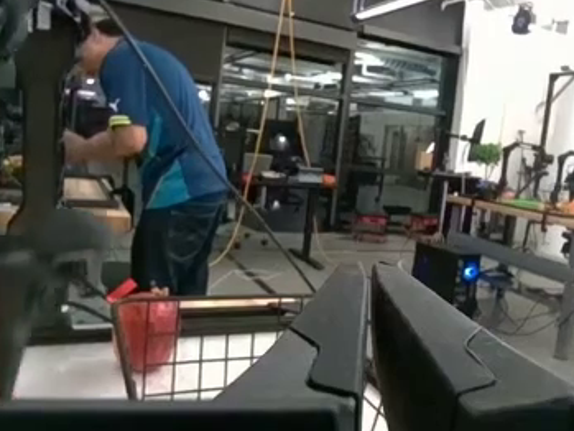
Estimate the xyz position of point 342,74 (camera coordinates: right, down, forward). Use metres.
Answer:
(0.474, -1.174, 4.397)

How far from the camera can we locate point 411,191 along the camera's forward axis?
463.6 cm

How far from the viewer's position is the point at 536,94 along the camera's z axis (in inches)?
171.34

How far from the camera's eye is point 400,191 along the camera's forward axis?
461.1 centimetres

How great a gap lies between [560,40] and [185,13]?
3044mm

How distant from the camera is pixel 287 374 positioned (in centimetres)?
6.3

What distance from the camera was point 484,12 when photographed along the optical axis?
14.623 feet

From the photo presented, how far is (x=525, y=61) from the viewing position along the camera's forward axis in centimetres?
437.5

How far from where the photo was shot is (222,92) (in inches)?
163.46

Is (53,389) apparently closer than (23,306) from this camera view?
No

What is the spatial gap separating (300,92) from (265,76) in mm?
314

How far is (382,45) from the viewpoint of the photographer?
14.569 feet

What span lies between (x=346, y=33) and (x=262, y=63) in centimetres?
76.0

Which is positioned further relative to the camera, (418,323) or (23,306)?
(23,306)

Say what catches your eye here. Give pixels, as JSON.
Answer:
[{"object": "blue shirt", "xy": [160, 137]}]

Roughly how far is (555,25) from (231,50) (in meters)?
2.70

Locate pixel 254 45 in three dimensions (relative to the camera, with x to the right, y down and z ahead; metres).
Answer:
(-0.248, -1.333, 4.164)

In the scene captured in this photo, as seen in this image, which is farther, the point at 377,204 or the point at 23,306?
the point at 377,204
